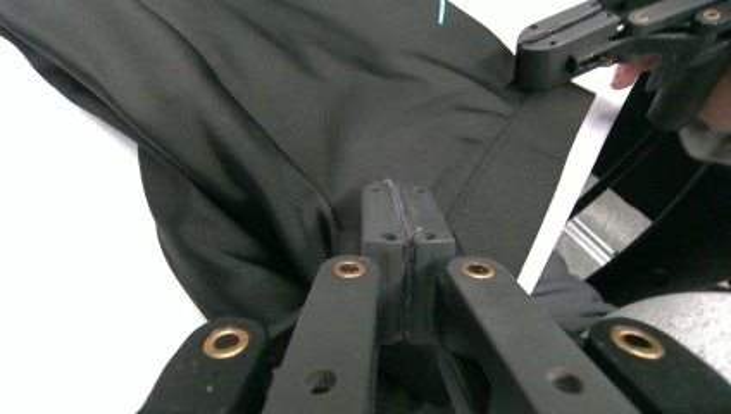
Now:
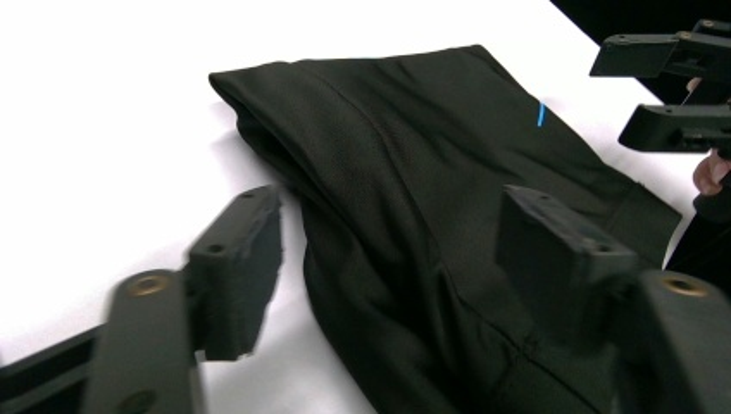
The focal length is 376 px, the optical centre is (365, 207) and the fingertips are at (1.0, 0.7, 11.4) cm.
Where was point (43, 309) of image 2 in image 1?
out of view
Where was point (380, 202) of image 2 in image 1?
[205, 132]
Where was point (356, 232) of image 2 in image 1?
[183, 170]
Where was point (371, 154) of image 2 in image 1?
[186, 73]
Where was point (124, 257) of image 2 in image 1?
out of view
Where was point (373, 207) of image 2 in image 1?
[198, 139]
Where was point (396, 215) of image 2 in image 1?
[228, 145]
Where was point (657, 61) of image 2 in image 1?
out of view
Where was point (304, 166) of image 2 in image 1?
[104, 99]
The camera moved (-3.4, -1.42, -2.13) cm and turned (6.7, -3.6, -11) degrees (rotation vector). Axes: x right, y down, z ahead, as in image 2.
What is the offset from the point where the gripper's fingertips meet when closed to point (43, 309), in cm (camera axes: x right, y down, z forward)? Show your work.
In image 1: out of view, so can't triangulate
Depth ≈ 10.4 cm
Right of the camera = (x - centre x) × depth / focal length = (43 - 365) × 10.4 / 376 = -8.9 cm
Down from the camera = (y - centre y) × depth / focal length = (309 - 207) × 10.4 / 376 = 2.8 cm
Offset = (right, down, depth) - fingertips = (-8.9, 2.8, 10.4) - (1.0, 0.7, 11.4) = (-9.9, 2.1, -1.0) cm
If I closed now, would that point be between the fingertips? no
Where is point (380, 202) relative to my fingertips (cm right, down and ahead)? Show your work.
In image 1: (205, 132)
Lens distortion: small
With the camera's turn undone = (205, 132) rotated by (-6.7, 3.6, 11) degrees = (247, 152)
Parallax in x = 247 - 380 = -133 px
Pixels from centre = 247 - 365 = -118 px
Depth = (focal length × move right - pixels from centre × move ahead) / parallax = (376 × (-3.4) - (-118) × (-2.13)) / (-133) = (-1278.4 - 251.34) / (-133) = -1529.74 / (-133) = 11.5 cm
Right of the camera = (x - centre x) × depth / focal length = (380 - 365) × 11.5 / 376 = 0.5 cm
Down from the camera = (y - centre y) × depth / focal length = (202 - 207) × 11.5 / 376 = -0.2 cm
Offset = (right, down, depth) - fingertips = (0.5, -0.2, 11.5) - (1.0, 0.7, 11.4) = (-0.5, -0.9, 0.1) cm
If I closed now, would that point be between the fingertips? yes
